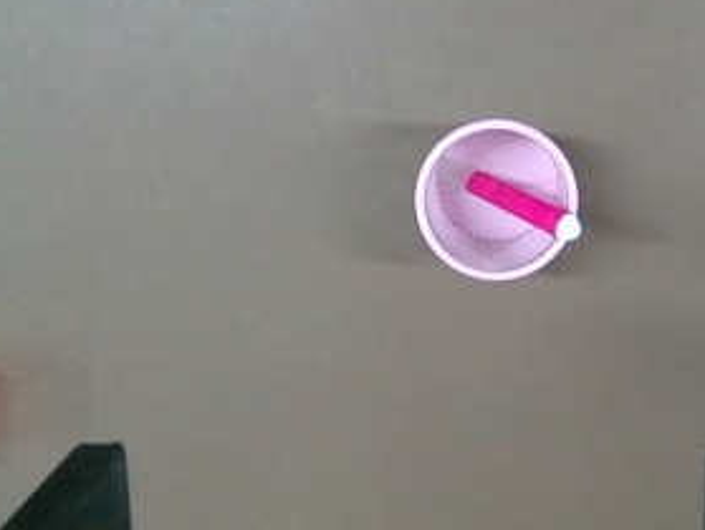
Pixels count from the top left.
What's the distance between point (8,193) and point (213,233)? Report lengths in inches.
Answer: It comes to 5.5 inches.
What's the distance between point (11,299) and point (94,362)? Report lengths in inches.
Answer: It comes to 2.8 inches.
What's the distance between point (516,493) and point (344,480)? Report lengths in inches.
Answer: It comes to 4.6 inches.
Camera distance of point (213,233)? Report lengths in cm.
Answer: Its depth is about 67.0 centimeters.
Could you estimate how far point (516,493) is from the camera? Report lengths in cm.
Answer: It's roughly 67.2 centimeters from the lens.
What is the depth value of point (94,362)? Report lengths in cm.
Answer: Looks like 69.9 centimeters.
